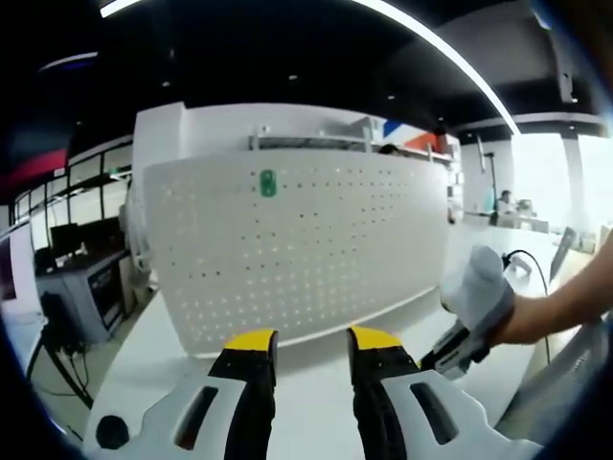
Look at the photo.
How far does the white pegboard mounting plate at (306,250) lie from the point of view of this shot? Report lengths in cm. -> 36.2
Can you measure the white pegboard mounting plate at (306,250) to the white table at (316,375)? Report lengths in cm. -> 22.3
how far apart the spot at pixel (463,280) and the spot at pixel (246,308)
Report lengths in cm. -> 33.1
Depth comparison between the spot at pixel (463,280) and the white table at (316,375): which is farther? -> white table at (316,375)
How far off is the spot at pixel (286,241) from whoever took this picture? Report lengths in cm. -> 34.7
